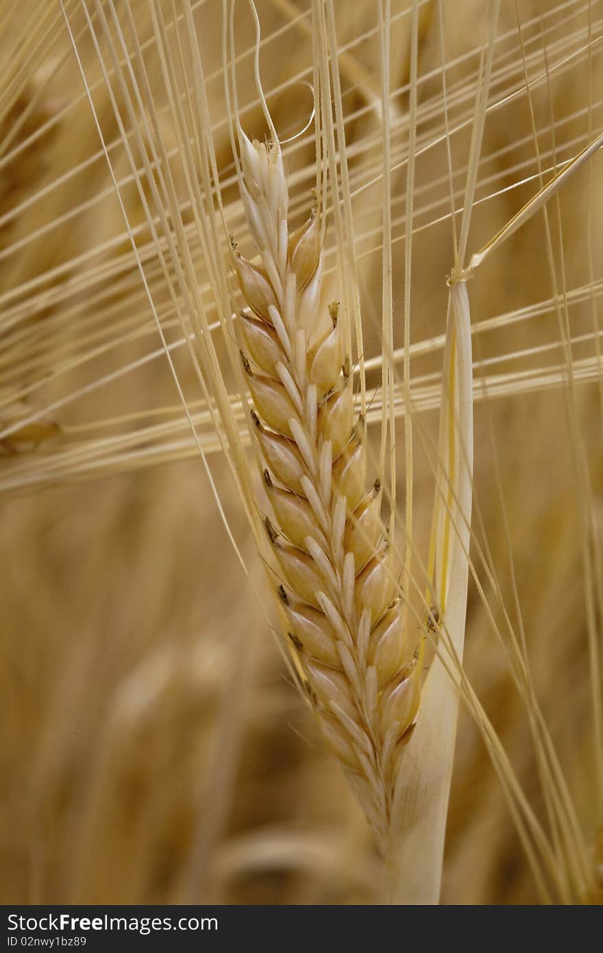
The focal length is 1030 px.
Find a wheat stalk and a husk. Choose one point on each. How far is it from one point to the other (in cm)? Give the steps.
Wheat stalk: pixel (324, 500), depth ~ 10.8 cm
Husk: pixel (439, 687), depth ~ 11.1 cm
Offset in the image plane ~ 2.4 cm
Depth offset = 11.1 - 10.8 = 0.3 cm
Straight-line distance = sqrt(offset in the image plane**2 + depth offset**2) = sqrt(2.4**2 + 0.3**2) = 2.4 cm
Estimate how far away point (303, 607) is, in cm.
11.3
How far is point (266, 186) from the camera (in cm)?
10.3
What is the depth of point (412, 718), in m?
0.114
